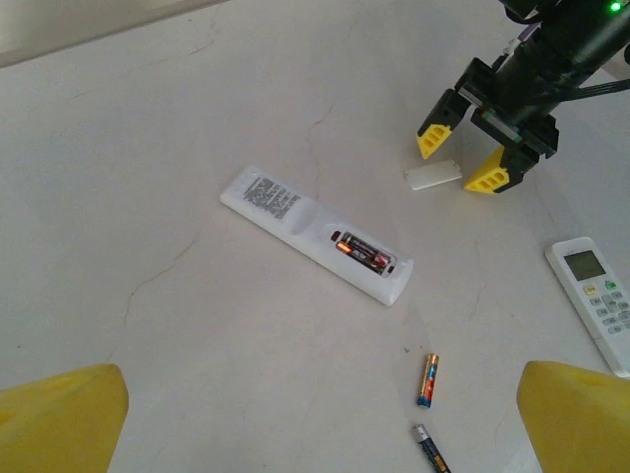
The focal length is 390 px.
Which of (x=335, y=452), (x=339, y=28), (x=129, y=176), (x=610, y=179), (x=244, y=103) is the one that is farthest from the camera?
(x=339, y=28)

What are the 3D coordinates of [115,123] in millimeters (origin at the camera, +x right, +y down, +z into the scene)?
(-200, -113, 390)

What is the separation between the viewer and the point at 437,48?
537mm

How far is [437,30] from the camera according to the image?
0.558 metres

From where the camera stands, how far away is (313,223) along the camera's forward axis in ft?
1.154

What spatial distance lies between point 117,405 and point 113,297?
0.247 m

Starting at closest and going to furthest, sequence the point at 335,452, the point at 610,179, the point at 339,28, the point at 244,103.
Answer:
the point at 335,452, the point at 244,103, the point at 610,179, the point at 339,28

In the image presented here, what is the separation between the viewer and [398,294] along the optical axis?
343mm

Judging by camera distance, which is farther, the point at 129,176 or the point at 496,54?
the point at 496,54

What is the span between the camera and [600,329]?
0.351m

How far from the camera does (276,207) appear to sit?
353mm

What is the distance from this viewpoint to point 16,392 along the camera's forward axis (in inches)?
3.01

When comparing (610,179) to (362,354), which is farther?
(610,179)

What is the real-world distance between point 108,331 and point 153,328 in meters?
0.033

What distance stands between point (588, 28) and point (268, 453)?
37.2 cm

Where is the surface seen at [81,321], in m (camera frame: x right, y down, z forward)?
(-0.179, 0.065, 0.298)

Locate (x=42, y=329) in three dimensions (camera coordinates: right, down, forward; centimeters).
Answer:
(-20.4, 6.9, 29.1)

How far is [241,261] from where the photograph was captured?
34.2cm

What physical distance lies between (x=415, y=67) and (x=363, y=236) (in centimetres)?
28.4

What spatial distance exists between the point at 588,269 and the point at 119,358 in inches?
16.77

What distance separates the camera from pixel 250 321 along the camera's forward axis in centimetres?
31.9

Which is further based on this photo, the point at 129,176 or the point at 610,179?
the point at 610,179
